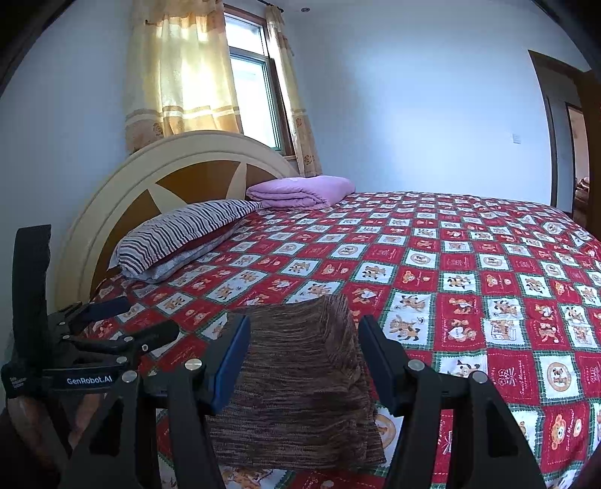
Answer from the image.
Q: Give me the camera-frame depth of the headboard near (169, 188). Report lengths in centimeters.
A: 95.3cm.
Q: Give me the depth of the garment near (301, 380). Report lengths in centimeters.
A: 23.5cm.
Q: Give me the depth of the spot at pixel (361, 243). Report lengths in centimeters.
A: 63.4cm.
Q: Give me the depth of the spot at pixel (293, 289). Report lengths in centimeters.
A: 48.9cm.
